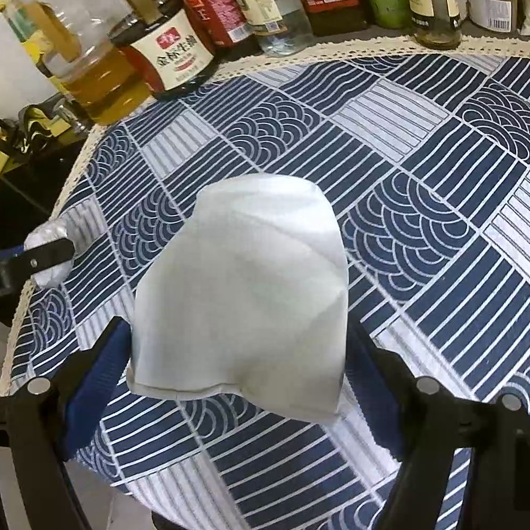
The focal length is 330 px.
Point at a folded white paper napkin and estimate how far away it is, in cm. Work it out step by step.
Position in the image: (251, 295)
Edge pixels: (230, 393), (261, 173)
Size in pixels = sqrt((261 - 230)^2 + (393 - 173)^2) = 222 px
Actual size: about 7.3 cm
Distance from the camera = focal length * actual size / size in pixels = 330 * 7.3 / 222 = 10.9 cm
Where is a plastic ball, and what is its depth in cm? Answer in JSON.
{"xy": [47, 234], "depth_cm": 23.3}
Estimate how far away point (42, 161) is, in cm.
53.4
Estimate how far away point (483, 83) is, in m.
0.192
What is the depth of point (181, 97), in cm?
36.8
